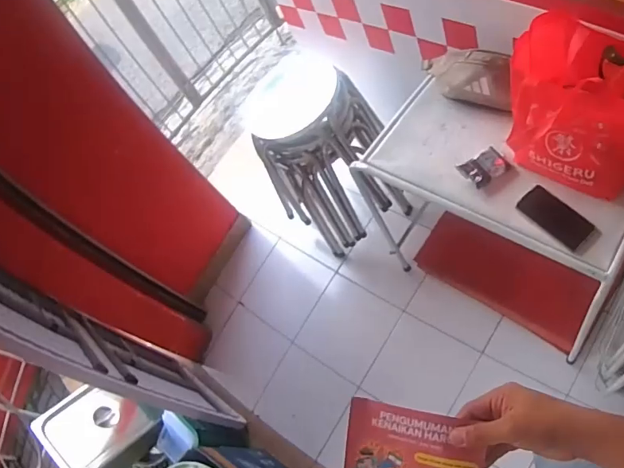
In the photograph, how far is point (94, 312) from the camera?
1.62m

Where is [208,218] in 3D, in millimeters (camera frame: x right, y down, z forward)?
(-400, -57, 1842)

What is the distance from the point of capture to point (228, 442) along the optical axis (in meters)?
1.54

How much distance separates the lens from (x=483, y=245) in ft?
5.16

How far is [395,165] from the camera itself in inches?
42.24

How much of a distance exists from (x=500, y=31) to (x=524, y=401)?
36.84 inches

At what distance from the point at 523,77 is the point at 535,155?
21.2 centimetres

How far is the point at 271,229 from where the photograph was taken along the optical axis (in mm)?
2033

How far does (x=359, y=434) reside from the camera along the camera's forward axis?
1.555ft

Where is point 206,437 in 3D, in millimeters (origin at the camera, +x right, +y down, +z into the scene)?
(-374, 606, 1422)

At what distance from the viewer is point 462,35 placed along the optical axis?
3.729ft

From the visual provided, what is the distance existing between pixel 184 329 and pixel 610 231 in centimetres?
150.0

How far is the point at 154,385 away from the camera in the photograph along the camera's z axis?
1.39 meters

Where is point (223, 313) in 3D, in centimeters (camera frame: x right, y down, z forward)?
(-37.1, 31.1, 196.0)

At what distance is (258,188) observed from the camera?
223.4cm
